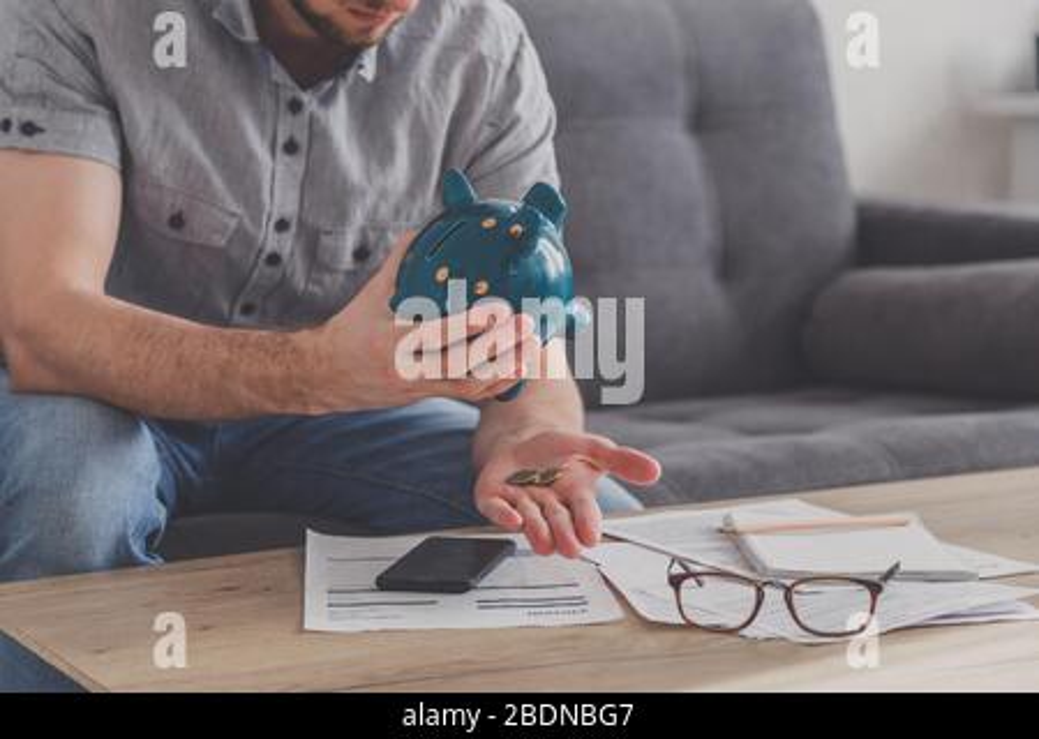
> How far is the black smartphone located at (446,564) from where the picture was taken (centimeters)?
227.9 cm
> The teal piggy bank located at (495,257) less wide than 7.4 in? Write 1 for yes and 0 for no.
1
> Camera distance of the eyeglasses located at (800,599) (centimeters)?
221.7 cm
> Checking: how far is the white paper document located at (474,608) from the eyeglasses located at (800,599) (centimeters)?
23.5 cm
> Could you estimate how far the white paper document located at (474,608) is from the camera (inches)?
86.9 in
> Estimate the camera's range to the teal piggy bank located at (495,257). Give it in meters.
2.242 m
